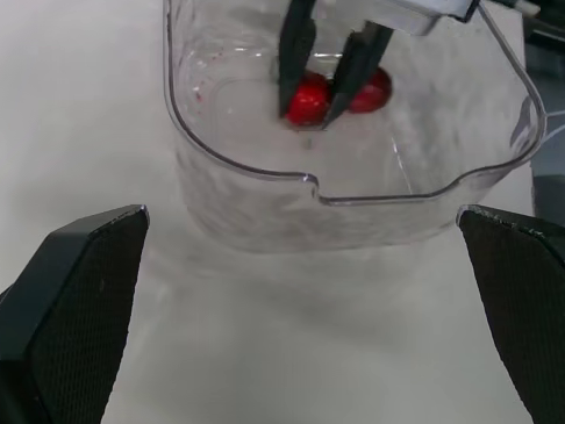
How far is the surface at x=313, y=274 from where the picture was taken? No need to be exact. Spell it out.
two hundred twelve millimetres
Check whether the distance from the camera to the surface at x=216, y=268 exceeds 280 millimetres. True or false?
false
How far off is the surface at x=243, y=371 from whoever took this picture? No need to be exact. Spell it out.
one hundred eighty-three millimetres
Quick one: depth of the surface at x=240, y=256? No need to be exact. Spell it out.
two hundred eleven millimetres
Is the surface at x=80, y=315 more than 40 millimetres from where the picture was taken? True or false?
true
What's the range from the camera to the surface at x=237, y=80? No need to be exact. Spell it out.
two hundred sixty-six millimetres
